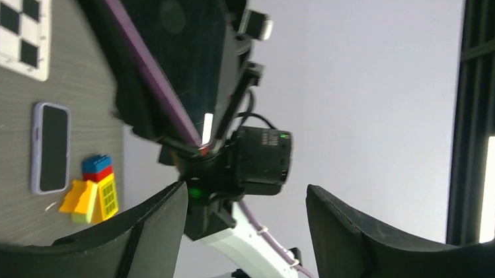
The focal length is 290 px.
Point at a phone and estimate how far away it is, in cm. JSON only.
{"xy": [51, 115], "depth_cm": 48.3}
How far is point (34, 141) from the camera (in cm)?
45.4
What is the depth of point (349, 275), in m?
0.082
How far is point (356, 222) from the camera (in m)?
0.089
